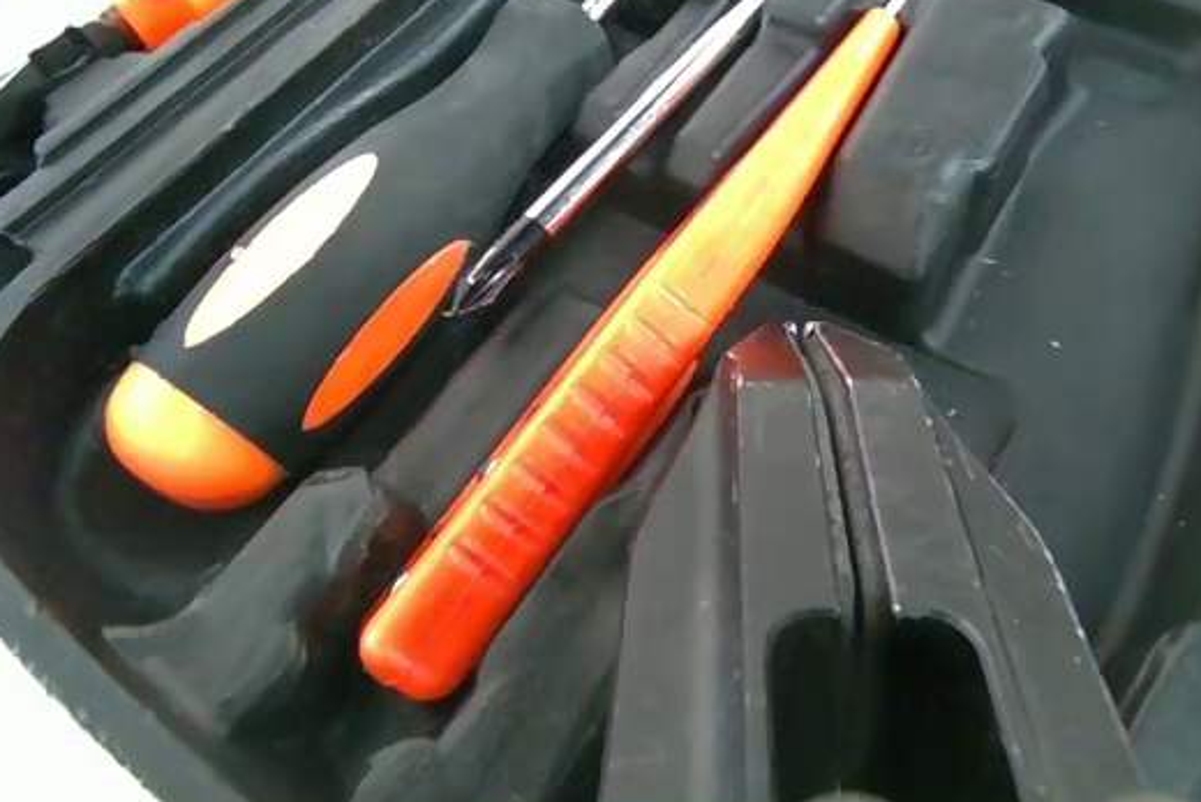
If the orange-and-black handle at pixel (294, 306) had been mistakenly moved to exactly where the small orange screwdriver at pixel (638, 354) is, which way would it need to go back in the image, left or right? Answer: left
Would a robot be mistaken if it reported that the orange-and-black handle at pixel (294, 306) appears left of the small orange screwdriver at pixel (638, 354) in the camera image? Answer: no
